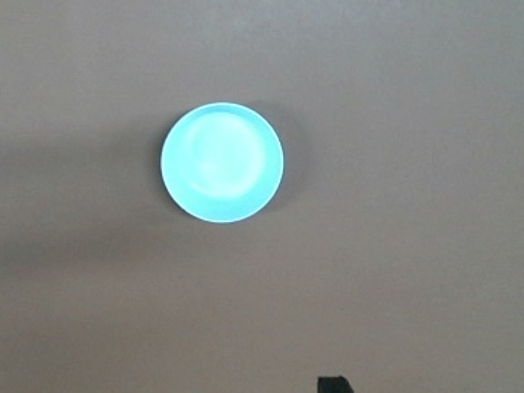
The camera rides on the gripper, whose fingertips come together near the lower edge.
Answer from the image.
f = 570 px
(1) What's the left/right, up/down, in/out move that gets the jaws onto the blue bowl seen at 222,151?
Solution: 50 mm right; 42 mm up; 432 mm forward
